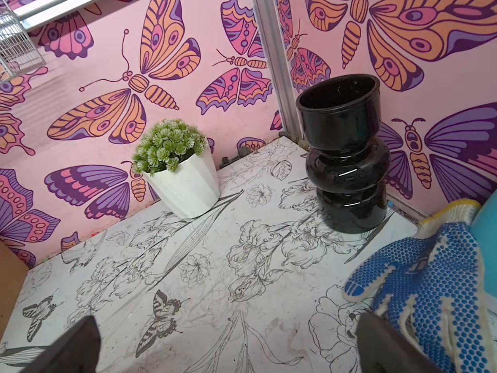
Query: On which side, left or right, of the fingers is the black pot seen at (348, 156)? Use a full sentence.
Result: The side of the gripper that the black pot seen at (348, 156) is on is the right.
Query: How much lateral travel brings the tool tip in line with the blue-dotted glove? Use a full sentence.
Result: I need to move sideways to line up with the blue-dotted glove, and the move is 7.2 inches to the right.
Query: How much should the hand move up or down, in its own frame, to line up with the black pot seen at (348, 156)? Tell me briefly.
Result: Move 1.3 inches down.
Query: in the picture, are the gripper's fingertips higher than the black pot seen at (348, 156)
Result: No.
